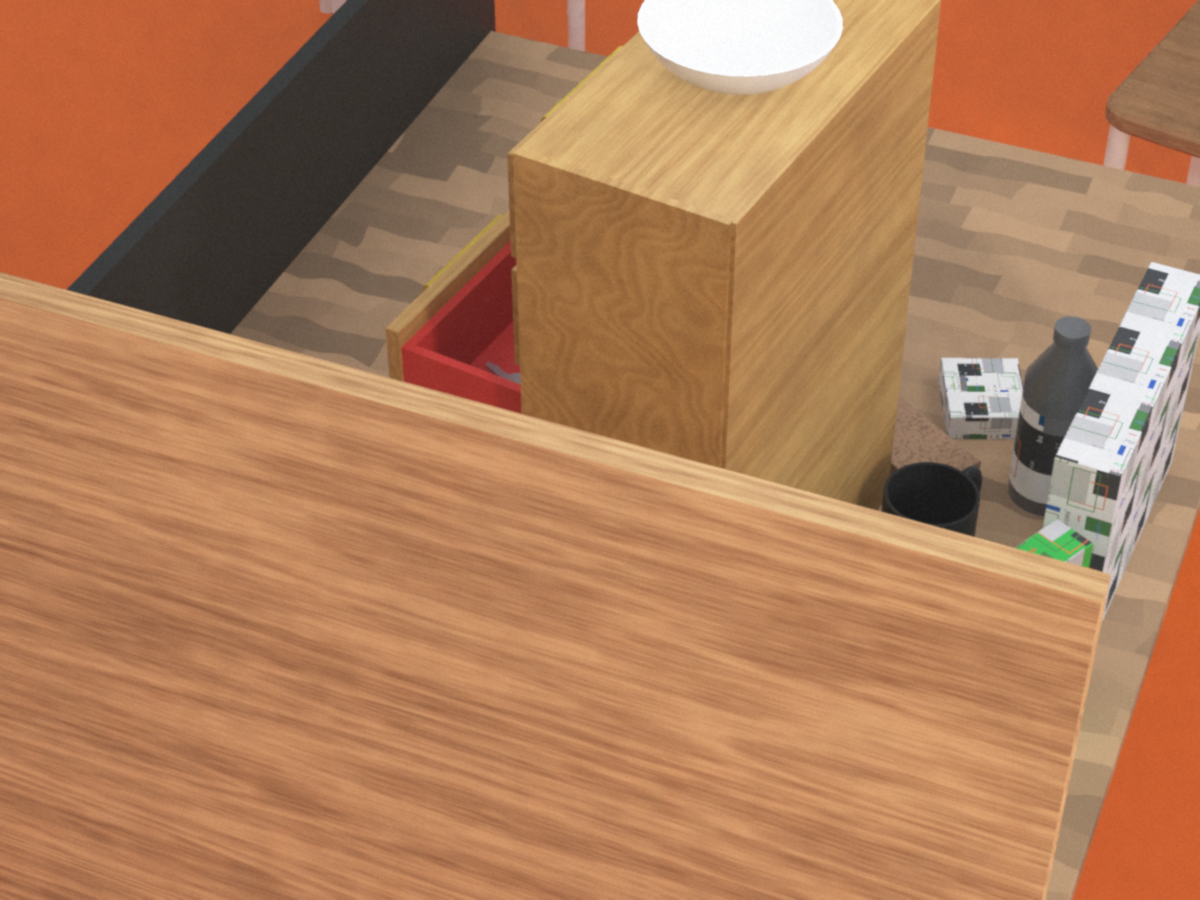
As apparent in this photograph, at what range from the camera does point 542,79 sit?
2546 millimetres

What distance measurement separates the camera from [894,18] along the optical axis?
167.9 cm

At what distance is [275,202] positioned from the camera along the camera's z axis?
222.7cm

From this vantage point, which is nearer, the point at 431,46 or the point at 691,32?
the point at 691,32

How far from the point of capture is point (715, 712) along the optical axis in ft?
4.128

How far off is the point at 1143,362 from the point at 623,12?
7.793ft

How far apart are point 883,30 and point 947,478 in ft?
1.447

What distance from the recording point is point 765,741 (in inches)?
49.49

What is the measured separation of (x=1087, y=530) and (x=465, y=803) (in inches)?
24.46

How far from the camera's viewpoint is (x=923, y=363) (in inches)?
85.50

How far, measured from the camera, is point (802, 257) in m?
1.623

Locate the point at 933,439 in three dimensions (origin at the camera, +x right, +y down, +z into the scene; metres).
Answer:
(0.297, -0.009, 2.048)

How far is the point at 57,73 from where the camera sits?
3.932 m

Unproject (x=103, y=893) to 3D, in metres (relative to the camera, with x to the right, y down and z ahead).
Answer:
(-0.356, 0.318, 1.647)

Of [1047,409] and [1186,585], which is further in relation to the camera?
[1186,585]

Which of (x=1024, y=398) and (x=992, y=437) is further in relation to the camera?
(x=992, y=437)

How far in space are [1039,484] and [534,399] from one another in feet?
1.741
